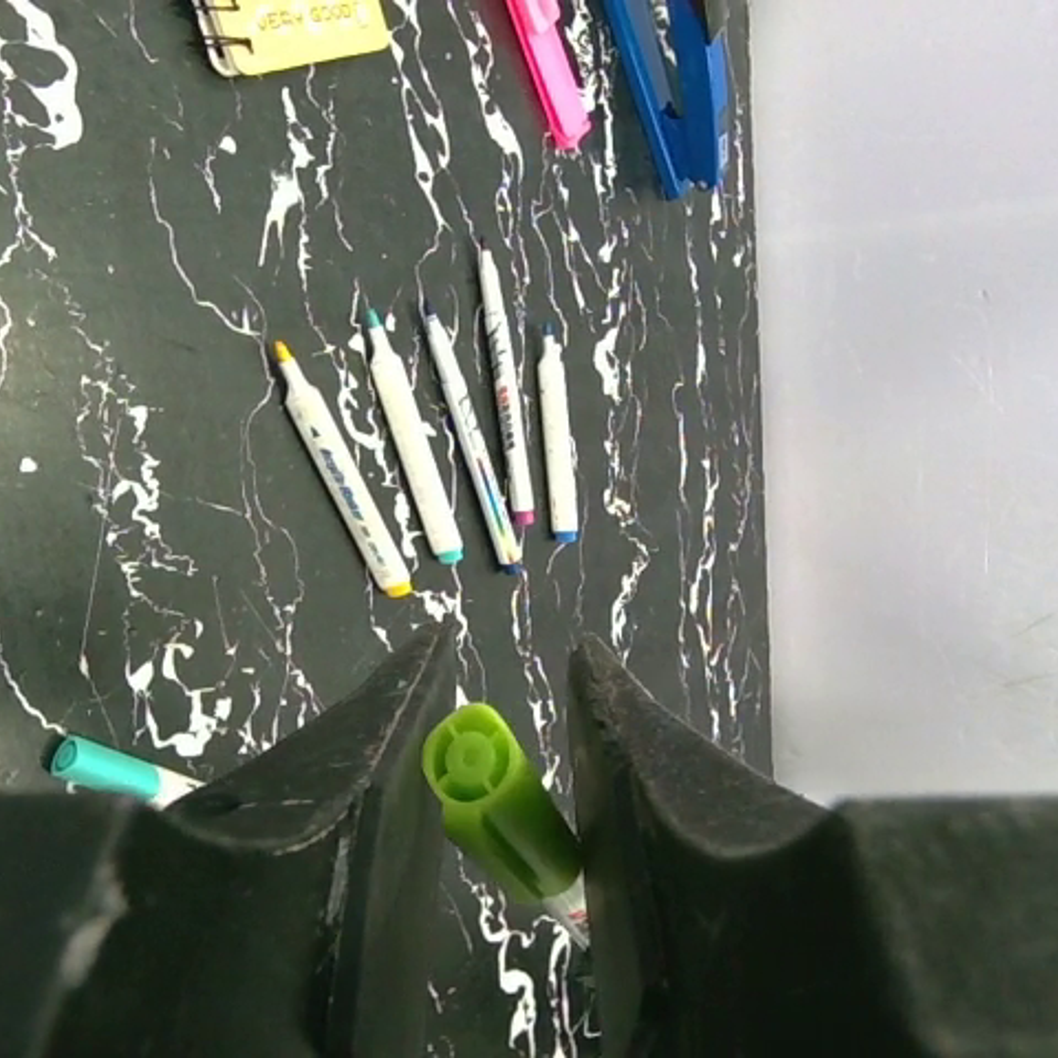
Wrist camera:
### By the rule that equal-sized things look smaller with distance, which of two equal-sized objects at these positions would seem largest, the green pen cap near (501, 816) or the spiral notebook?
The green pen cap

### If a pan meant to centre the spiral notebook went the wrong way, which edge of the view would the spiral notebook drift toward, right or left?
Left

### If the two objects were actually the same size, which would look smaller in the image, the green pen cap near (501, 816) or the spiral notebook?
The spiral notebook

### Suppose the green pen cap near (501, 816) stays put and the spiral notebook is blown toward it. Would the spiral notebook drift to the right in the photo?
Yes

